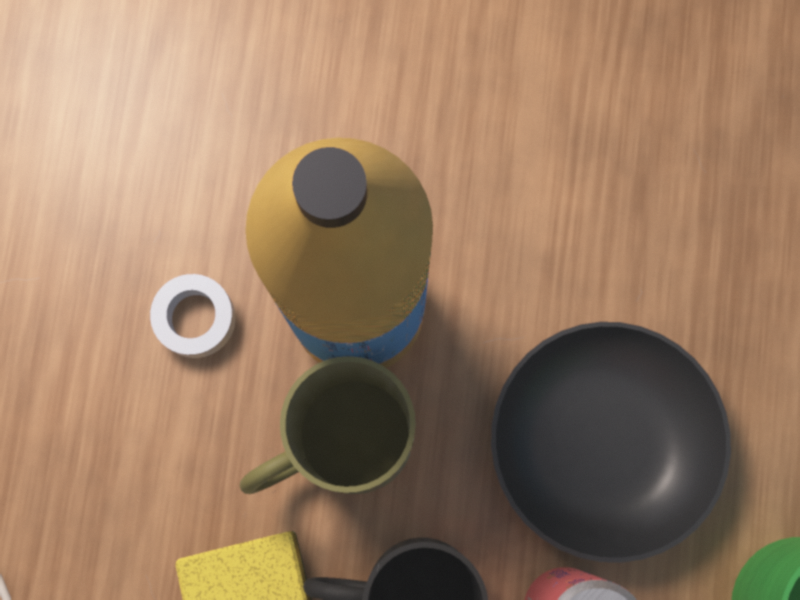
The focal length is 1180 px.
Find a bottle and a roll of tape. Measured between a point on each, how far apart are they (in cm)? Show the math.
Bottle: at (344, 248), depth: about 50.4 cm
Roll of tape: at (180, 292), depth: about 76.4 cm
Difference across the image: about 12.0 cm
Depth difference = 76.4 - 50.4 = 26.0 cm
Distance = sqrt(difference across the image^2 + depth difference^2) = sqrt(12.0^2 + 26.0^2) = 28.6 cm
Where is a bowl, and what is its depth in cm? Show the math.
Pixel: (611, 442)
Opposite edges: (491, 442), (730, 442)
Span in pixels = 730 - 491 = 239 px
Physical span: about 14.8 cm
Depth = focal length * physical span / span in pixels = 1180 * 14.8 / 239 = 73.1 cm
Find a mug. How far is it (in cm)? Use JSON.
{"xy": [341, 429], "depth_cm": 76.3}
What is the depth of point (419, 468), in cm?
76.3
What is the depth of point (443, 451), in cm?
76.5
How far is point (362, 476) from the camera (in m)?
0.758
